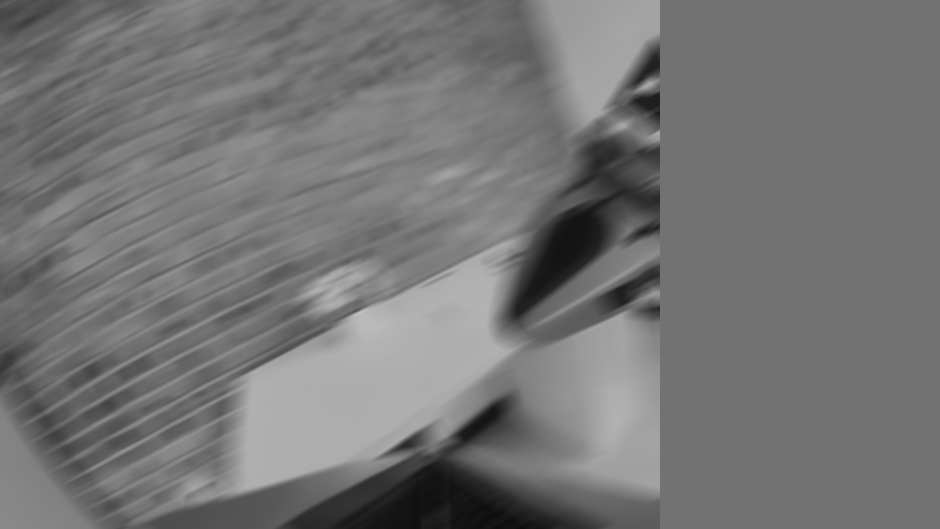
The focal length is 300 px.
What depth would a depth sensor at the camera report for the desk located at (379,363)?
0.641m
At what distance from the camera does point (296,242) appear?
1.034m
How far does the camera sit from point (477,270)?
0.943m
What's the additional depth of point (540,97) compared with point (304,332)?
0.201m
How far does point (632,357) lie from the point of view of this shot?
0.707m
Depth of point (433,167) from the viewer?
1.126m
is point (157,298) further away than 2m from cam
No
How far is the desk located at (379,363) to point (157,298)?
0.717m
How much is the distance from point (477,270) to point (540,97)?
1.111m
